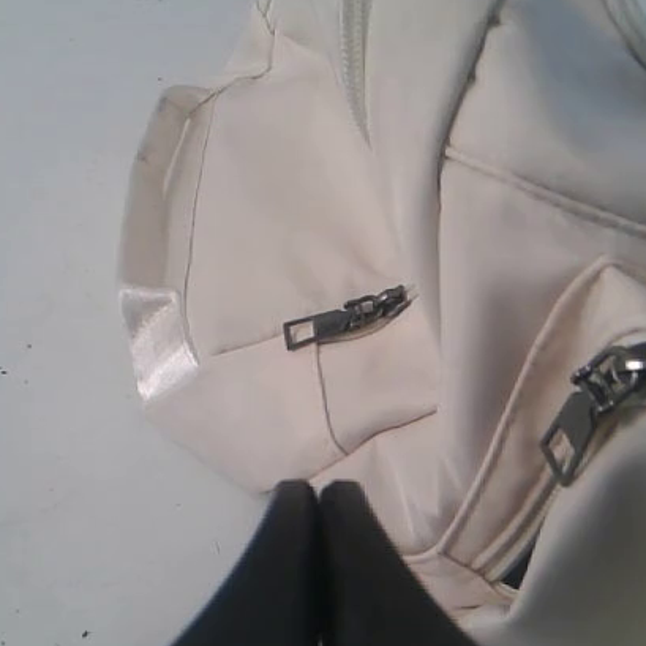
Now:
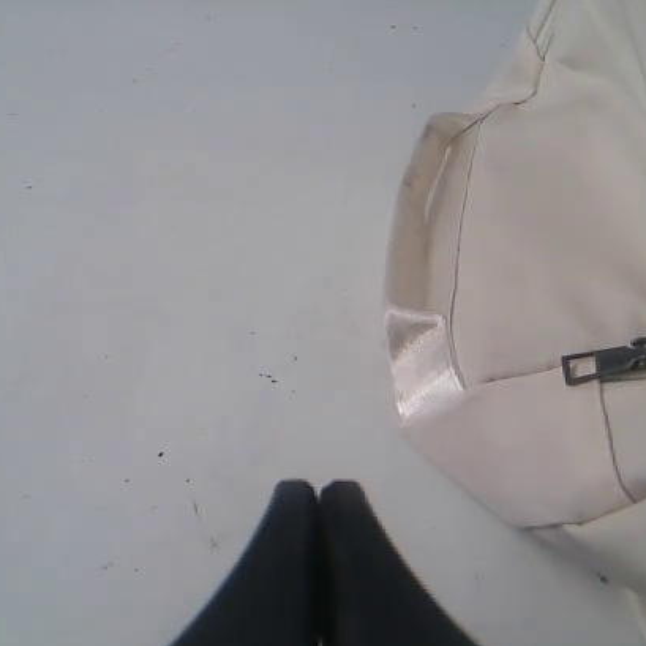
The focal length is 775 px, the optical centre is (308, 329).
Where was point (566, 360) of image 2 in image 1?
[287, 327]
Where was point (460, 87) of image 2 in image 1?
[207, 62]
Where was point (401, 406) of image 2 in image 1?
[142, 387]
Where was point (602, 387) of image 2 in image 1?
[318, 350]
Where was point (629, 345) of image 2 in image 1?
[341, 308]
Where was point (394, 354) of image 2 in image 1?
[132, 334]
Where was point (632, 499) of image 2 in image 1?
[344, 453]
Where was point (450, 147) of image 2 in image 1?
[189, 121]
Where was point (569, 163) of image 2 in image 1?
[294, 136]
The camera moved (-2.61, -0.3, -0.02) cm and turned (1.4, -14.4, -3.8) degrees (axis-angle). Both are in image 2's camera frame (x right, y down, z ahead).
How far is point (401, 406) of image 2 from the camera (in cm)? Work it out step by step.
Same point in image 1: (142, 387)
Lens distortion: small
Corrected for the turn = (142, 387) rotated by (-1.4, 14.4, 3.8) degrees = (335, 400)
Parallax in x = 335 - 401 = -66 px
Pixels from centre = 335 - 308 = 27 px
Depth = (focal length · move right - pixels from centre · move ahead) / parallax = (775 · (-2.61) - 27 · (-0.02)) / (-66) = (-2022.75 - (-0.54)) / (-66) = -2022.21 / (-66) = 30.6 cm
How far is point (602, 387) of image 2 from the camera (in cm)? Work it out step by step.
Same point in image 1: (318, 350)
Lens distortion: small
Corrected for the turn = (318, 350) rotated by (-1.4, 14.4, 3.8) degrees = (516, 377)
Parallax in x = 516 - 602 = -86 px
Pixels from centre = 516 - 308 = 208 px
Depth = (focal length · move right - pixels from centre · move ahead) / parallax = (775 · (-2.61) - 208 · (-0.02)) / (-86) = (-2022.75 - (-4.16)) / (-86) = -2018.59 / (-86) = 23.5 cm
